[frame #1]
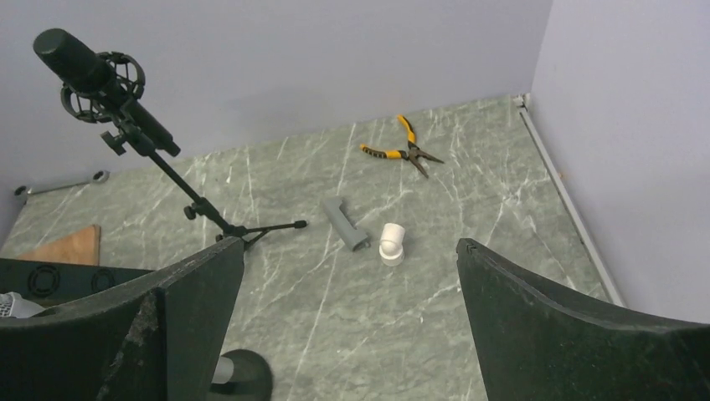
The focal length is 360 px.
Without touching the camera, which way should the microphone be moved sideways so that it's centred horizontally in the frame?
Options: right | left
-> right
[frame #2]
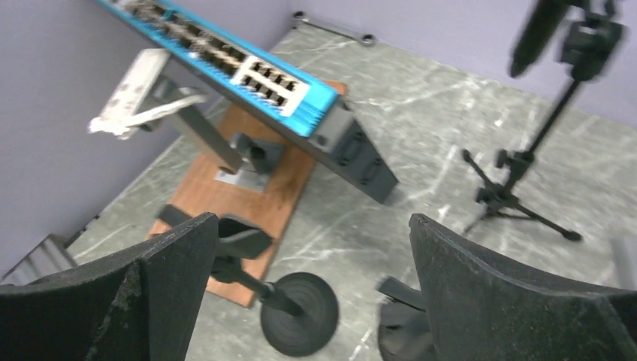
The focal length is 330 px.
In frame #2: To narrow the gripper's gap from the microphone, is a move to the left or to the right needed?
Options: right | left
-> right
